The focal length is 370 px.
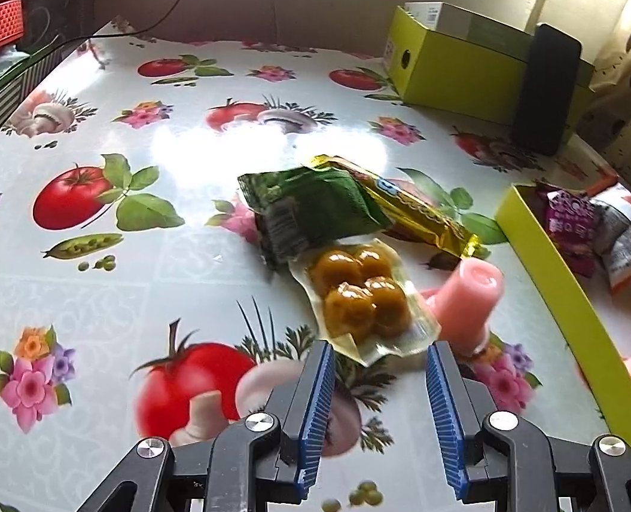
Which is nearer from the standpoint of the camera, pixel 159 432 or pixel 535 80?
pixel 159 432

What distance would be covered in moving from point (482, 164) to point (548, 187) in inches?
3.72

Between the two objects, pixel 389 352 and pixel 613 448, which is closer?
pixel 613 448

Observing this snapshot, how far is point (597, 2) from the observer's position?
0.36m

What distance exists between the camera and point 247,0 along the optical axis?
0.51 meters

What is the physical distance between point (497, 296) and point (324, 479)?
0.12 m

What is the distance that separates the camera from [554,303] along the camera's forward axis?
0.669 feet

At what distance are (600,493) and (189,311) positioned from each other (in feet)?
0.59

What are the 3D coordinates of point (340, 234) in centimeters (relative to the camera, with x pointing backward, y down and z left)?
(-20.9, -1.2, -1.4)

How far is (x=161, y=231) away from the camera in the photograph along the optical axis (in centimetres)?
21.3

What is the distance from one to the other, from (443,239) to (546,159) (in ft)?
0.90

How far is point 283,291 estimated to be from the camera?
19.7 centimetres

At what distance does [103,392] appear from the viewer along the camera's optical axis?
143mm

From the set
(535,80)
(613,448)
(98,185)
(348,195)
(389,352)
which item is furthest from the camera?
(535,80)

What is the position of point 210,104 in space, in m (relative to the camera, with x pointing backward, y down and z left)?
(-0.326, -0.145, 0.106)

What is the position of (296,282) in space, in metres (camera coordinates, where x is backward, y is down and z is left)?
(-0.202, 0.014, 0.010)

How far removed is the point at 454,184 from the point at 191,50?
0.40m

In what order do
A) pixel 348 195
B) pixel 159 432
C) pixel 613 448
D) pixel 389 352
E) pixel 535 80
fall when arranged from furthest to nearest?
1. pixel 535 80
2. pixel 348 195
3. pixel 389 352
4. pixel 159 432
5. pixel 613 448

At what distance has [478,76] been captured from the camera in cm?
36.3

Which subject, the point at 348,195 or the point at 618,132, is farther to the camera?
the point at 618,132

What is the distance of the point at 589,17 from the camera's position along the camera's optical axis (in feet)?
1.28

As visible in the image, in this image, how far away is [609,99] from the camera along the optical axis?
503mm

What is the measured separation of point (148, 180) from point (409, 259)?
19.0 centimetres
